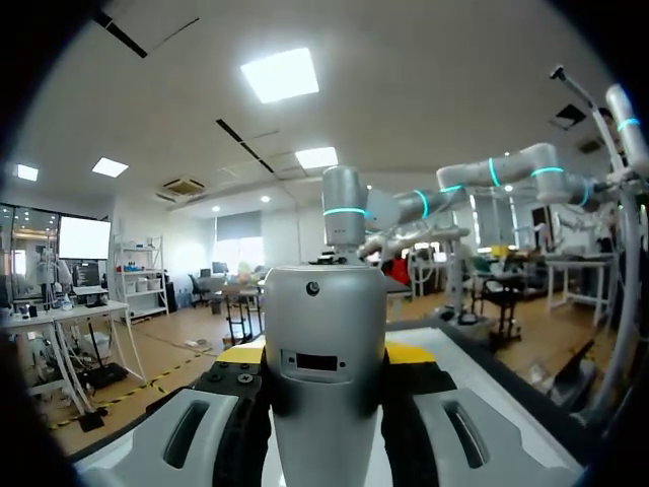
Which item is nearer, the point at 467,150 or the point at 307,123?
the point at 307,123

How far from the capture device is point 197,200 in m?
4.131

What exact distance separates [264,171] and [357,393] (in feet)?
13.012

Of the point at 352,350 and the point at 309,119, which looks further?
the point at 309,119

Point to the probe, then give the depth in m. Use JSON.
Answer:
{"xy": [325, 336], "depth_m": 0.071}

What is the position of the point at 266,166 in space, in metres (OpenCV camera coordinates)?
(-1.071, -1.422, 3.331)

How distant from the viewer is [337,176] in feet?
1.559

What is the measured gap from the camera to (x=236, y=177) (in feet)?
11.658

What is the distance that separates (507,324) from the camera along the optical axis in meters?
1.712

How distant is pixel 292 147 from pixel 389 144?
145.3 cm

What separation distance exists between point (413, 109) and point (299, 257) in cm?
398.1

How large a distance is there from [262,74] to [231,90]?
412 mm

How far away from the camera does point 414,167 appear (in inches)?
145.75

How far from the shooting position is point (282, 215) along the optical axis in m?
5.148

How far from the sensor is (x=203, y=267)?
517.0 cm

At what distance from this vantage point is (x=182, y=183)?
3.207 metres

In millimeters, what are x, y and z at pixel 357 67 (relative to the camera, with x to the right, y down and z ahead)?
(251, -1653, 1398)

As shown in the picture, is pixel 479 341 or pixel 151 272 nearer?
pixel 479 341
